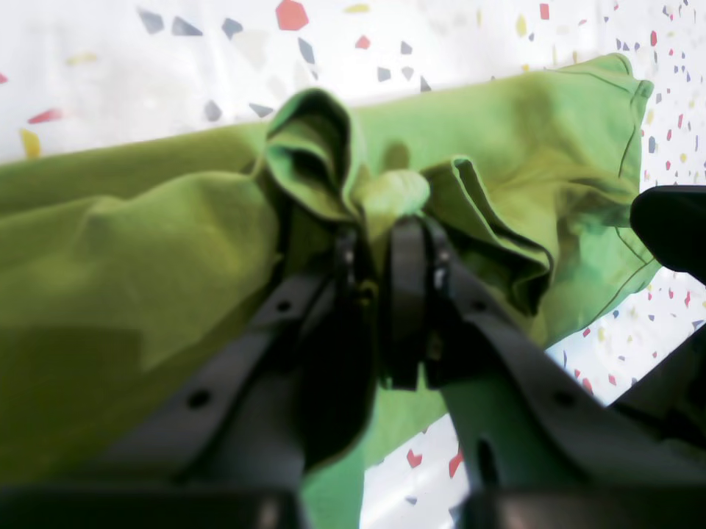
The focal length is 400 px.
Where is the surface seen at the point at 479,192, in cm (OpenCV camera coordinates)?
(5.5, -3.1, 16.7)

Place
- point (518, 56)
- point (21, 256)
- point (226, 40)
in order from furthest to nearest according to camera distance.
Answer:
point (518, 56) → point (226, 40) → point (21, 256)

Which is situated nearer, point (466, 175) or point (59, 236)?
point (59, 236)

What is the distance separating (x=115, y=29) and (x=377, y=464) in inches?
8.21

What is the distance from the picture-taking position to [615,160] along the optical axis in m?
0.257

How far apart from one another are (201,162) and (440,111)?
0.117 m

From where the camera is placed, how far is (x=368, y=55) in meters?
0.184

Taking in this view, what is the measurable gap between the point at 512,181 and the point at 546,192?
0.065 ft

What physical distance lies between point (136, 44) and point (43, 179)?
0.180ft

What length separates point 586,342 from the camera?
0.280 metres

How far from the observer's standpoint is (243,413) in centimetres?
6.8

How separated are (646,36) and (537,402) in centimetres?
35.5

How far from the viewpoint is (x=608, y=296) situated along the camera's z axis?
0.268m

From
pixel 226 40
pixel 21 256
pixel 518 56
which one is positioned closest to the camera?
pixel 21 256

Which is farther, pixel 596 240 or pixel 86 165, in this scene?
pixel 596 240

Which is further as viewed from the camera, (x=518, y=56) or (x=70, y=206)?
(x=518, y=56)

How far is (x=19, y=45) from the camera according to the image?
0.129m

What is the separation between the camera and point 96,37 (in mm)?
138

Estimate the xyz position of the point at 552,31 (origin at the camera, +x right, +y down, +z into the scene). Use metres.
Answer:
(0.124, -0.144, 0.237)

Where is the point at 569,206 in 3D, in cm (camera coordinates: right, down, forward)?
(13.1, -3.5, 23.1)

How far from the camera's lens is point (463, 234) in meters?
0.173

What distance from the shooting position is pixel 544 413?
0.059 metres

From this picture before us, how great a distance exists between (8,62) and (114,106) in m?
0.028
